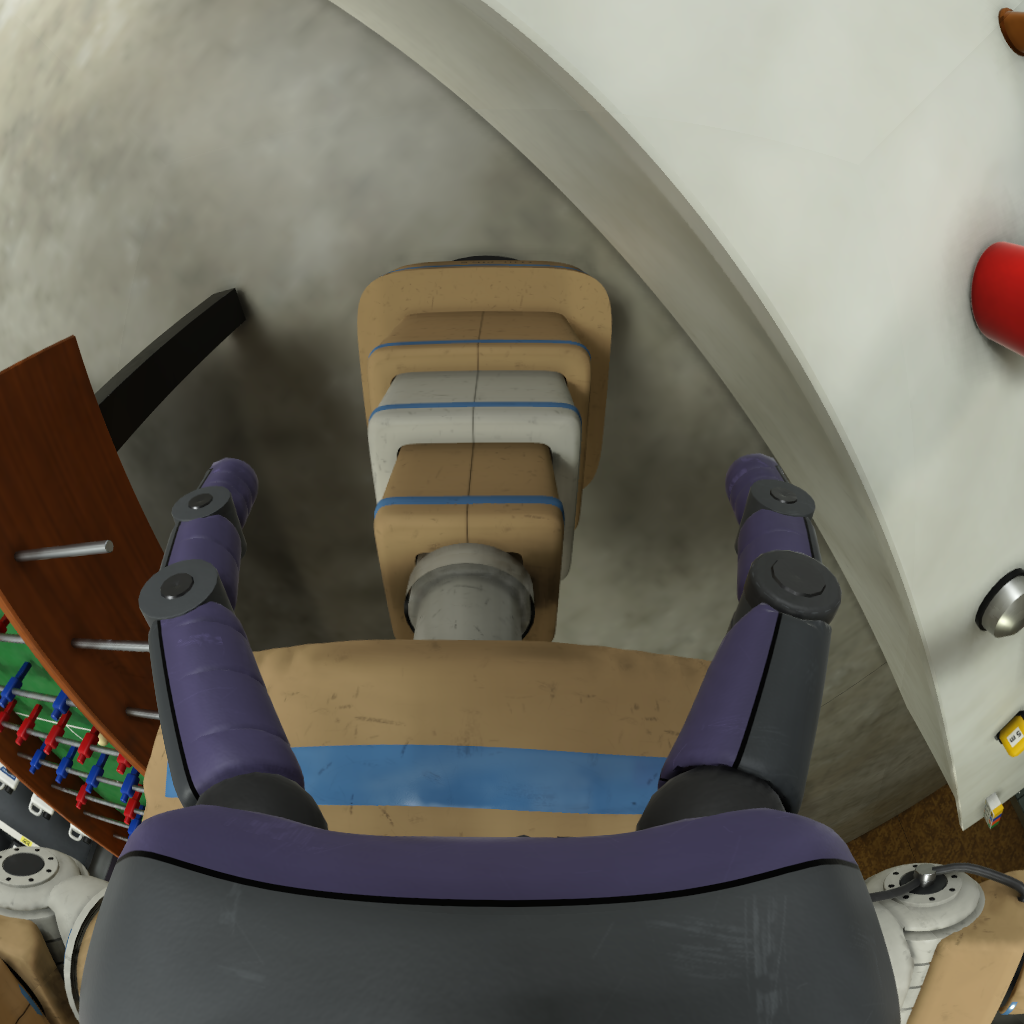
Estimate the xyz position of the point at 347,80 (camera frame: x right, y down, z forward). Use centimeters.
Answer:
(-35.9, -94.2, 80.1)

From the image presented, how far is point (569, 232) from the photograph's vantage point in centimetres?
102.0

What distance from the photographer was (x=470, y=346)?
27.53 inches

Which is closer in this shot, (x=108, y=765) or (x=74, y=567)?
(x=74, y=567)

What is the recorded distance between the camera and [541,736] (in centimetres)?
24.6

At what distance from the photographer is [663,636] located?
5.616ft

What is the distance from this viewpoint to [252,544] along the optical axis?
4.796 feet

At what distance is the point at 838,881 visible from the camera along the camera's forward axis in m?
0.033

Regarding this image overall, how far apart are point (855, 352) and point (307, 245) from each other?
1.137 metres

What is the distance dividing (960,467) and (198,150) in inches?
58.45

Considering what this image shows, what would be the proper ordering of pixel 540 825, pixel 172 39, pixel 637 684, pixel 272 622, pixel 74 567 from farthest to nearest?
1. pixel 272 622
2. pixel 172 39
3. pixel 74 567
4. pixel 637 684
5. pixel 540 825

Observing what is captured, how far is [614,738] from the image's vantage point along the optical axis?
0.253 m

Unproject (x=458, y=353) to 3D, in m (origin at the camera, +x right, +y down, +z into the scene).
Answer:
(-0.075, -0.223, 0.697)

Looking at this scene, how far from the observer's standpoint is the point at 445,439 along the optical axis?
1.929 feet

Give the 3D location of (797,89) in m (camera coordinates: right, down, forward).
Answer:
(0.154, -0.228, 0.179)

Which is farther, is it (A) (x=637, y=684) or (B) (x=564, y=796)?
(A) (x=637, y=684)

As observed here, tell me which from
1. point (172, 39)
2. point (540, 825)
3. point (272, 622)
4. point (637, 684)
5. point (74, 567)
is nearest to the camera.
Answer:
point (540, 825)

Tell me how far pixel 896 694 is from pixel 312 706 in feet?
9.809

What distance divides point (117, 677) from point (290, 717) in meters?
0.591

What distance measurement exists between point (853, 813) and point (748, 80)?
4886 millimetres

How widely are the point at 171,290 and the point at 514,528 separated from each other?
3.908ft

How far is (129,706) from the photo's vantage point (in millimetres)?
599

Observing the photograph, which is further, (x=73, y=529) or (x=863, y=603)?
(x=863, y=603)
